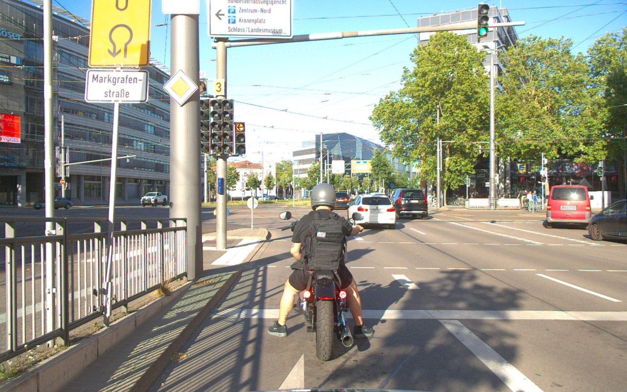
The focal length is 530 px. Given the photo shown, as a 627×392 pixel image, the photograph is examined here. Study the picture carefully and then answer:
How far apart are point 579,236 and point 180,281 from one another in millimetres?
16579

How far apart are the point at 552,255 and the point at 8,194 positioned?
75.7 m

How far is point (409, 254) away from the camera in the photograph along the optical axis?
13.4m

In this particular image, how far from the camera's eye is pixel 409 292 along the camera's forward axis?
8404 mm

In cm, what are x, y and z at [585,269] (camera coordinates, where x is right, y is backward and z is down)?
(568, -1125, 155)

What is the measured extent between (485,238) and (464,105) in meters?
45.1

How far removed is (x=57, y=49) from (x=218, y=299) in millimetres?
4068

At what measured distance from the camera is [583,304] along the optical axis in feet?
24.9

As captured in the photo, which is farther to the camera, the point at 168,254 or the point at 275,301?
the point at 275,301

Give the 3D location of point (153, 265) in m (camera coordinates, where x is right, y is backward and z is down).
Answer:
(-2.03, -6.46, 0.85)

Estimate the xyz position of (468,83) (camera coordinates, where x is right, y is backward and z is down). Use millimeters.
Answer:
(16855, -59506, -11748)

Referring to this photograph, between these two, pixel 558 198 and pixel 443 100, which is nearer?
pixel 558 198

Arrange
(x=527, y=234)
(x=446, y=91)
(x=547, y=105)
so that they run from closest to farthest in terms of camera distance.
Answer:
(x=527, y=234)
(x=446, y=91)
(x=547, y=105)

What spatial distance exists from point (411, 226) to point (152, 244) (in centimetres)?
1929

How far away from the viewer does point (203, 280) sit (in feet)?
28.0

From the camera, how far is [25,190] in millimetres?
67875

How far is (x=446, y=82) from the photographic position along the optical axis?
199 feet

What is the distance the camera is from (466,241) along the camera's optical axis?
58.5 ft

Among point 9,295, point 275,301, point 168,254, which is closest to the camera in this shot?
point 9,295

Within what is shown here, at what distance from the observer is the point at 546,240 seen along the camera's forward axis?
18.1 metres

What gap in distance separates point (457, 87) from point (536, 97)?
1607cm

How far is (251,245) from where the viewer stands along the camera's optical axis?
49.6 ft

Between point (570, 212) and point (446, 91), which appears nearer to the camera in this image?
point (570, 212)
